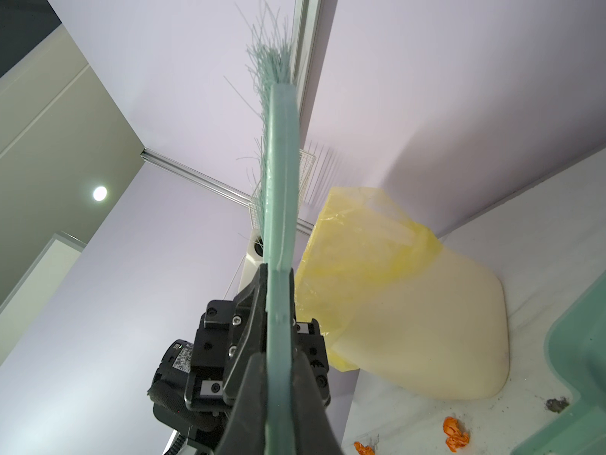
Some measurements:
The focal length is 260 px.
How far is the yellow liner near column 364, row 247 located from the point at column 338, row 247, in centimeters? 3.3
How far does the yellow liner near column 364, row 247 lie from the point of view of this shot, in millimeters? 334
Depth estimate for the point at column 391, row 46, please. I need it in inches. 13.9
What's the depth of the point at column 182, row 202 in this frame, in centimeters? 87.9
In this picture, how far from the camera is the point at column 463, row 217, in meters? 0.568
